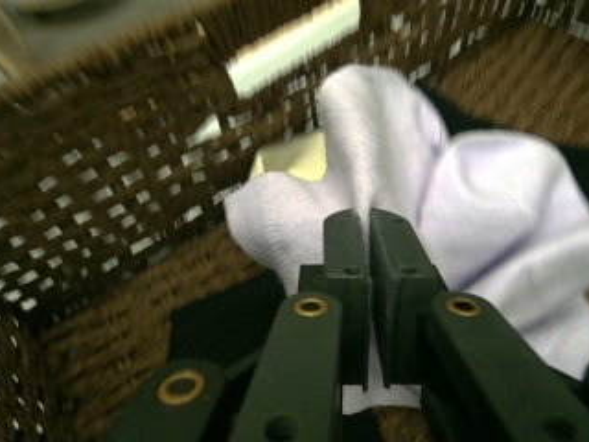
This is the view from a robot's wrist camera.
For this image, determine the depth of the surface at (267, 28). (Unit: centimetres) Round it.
18 centimetres
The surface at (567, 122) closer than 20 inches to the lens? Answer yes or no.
yes
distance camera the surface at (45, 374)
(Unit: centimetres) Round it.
20 centimetres
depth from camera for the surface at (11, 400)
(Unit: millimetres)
166 millimetres
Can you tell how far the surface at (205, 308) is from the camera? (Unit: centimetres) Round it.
20 centimetres
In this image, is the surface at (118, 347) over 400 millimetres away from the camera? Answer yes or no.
no
